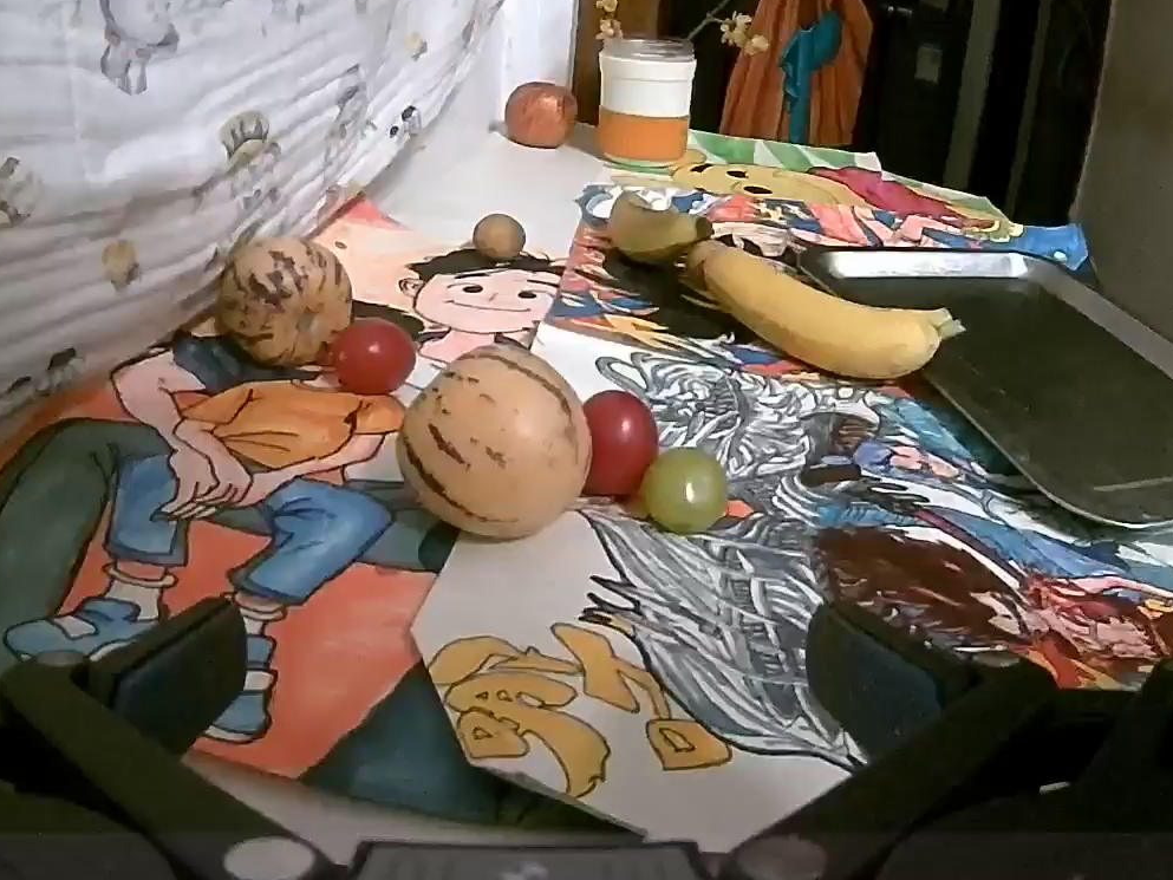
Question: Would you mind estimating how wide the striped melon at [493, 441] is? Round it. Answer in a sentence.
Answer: Measured across, the striped melon at [493, 441] comes to 5 cm.

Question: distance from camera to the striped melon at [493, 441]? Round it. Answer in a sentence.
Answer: The z-distance from the camera to the striped melon at [493, 441] is 23 cm.

